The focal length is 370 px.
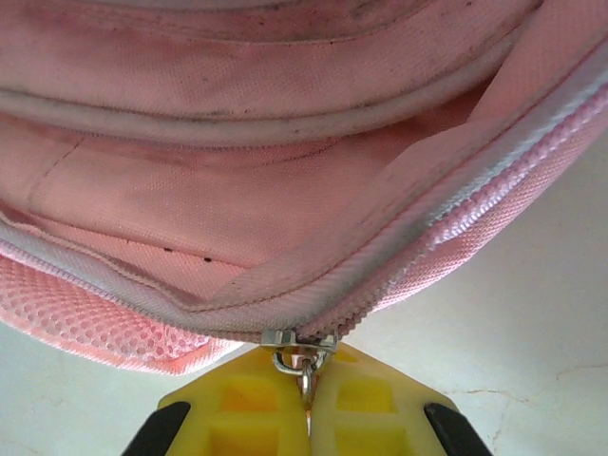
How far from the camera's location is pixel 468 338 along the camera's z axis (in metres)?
0.149

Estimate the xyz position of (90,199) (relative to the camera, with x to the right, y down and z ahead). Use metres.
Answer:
(-0.066, -0.008, 0.117)

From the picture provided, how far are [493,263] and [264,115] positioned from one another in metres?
0.101

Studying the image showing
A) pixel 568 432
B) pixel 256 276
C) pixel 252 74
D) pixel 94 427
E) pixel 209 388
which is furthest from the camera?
pixel 94 427

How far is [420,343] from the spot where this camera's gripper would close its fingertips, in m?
0.081

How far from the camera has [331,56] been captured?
110mm

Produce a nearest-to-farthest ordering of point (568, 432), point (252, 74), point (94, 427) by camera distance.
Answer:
1. point (252, 74)
2. point (568, 432)
3. point (94, 427)

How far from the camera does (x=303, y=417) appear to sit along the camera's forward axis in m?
0.061

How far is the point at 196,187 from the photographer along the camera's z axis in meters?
0.118

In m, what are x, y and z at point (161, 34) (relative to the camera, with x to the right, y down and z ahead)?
(-0.044, -0.061, 0.117)

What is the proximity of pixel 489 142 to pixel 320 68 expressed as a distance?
53 mm

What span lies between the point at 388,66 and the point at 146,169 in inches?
3.20

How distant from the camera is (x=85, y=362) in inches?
9.13

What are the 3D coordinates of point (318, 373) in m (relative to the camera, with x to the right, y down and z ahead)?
(0.004, 0.030, 0.075)

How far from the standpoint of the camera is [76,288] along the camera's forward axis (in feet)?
0.339

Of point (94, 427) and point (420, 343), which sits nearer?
point (420, 343)

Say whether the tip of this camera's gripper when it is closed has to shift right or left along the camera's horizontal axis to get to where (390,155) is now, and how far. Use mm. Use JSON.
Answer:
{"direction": "right", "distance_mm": 26}

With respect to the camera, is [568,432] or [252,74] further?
[568,432]

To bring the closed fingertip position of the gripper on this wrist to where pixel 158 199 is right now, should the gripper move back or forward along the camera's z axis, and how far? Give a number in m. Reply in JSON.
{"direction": "forward", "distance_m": 0.022}

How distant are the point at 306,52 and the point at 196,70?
0.034m

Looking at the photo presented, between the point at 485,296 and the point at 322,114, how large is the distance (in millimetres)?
96

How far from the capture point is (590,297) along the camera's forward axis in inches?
5.19

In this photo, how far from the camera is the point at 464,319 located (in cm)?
14.8

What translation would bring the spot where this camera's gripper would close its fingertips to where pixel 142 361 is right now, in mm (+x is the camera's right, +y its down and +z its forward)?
(-47, 5, 13)

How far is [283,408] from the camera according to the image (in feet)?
0.218

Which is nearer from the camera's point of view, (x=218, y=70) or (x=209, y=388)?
(x=209, y=388)

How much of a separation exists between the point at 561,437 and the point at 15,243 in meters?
0.200
